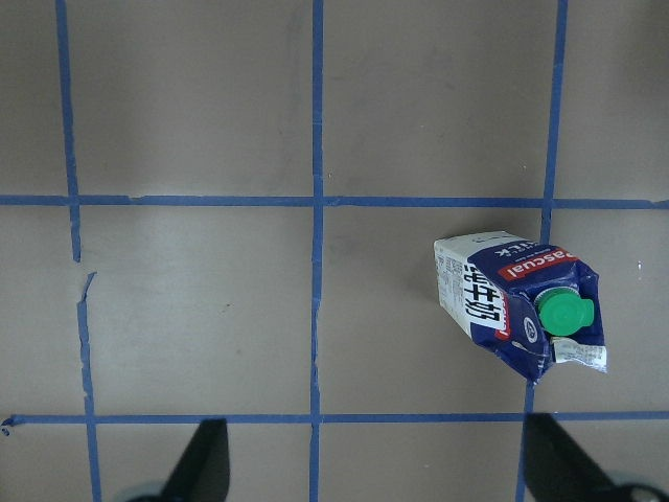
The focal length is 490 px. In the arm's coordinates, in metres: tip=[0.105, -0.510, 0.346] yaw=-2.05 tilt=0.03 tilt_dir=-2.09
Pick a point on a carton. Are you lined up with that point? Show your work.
Carton: at (514, 293)
Spot straight below the gripper: (338, 269)
Error right in the picture: about 0.112 m
Error up in the picture: about 0.008 m, after correcting for the viewing angle (in raw pixels, the point is below the landing spot)
Picture right, in the arm's axes = (cos(yaw), sin(yaw)) = (cos(-2.05), sin(-2.05)) = (-0.461, -0.887)
Picture up, in the arm's axes = (-sin(yaw), cos(yaw)) = (0.887, -0.461)
Move = error right * picture right + error up * picture up = 0.112 * (-0.461, -0.887) + 0.008 * (0.887, -0.461) = (-0.045, -0.103) m
New position = tip + move = (0.105, -0.510) + (-0.045, -0.103) = (0.060, -0.613) m
Length of the move = sqrt((-0.045)^2 + (-0.103)^2) = 0.112 m
Lined up (within 0.02 m)? 0.112 >= 0.02, so no
